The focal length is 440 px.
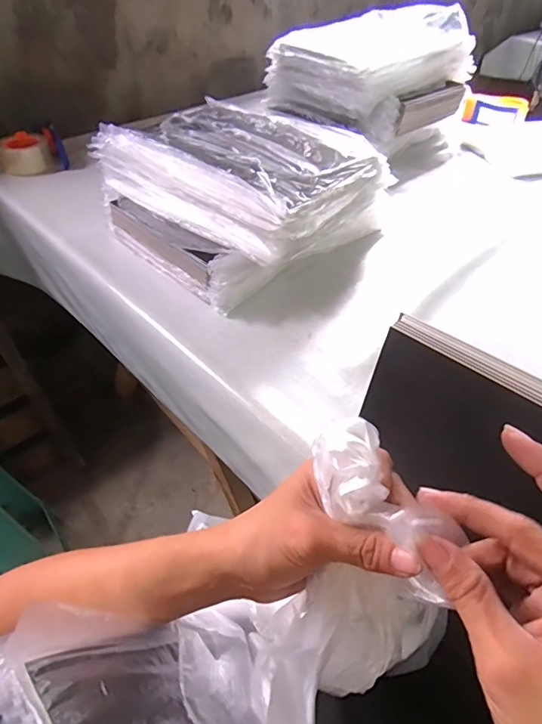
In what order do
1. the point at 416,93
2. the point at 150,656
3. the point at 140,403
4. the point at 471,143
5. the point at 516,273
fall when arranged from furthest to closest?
the point at 140,403
the point at 471,143
the point at 416,93
the point at 516,273
the point at 150,656

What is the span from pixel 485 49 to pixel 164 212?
2.156m

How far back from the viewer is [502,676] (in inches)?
6.73

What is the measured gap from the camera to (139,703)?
22.3cm

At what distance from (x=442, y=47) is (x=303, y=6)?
0.687 meters

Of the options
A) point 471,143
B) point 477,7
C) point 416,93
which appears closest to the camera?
point 416,93

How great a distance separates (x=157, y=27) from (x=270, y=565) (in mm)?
1341

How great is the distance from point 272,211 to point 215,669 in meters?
0.488

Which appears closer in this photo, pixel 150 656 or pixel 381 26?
pixel 150 656

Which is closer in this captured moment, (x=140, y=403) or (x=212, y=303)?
(x=212, y=303)

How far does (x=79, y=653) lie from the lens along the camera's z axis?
0.740 ft

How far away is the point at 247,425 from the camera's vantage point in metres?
0.516

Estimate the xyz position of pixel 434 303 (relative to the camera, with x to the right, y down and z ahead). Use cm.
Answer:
(24.1, -8.6, 65.0)

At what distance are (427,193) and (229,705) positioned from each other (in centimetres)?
90.1

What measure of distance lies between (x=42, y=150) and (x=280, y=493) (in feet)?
3.168

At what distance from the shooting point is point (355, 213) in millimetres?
712

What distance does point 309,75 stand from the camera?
0.934 metres

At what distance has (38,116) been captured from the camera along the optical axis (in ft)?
3.489

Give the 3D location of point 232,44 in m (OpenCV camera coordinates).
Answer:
(-0.112, -0.918, 1.272)

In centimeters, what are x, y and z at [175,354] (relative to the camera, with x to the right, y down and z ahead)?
(-12.9, -1.0, 59.4)

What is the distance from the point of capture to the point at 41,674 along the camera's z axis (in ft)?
0.664

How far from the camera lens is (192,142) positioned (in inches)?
28.36
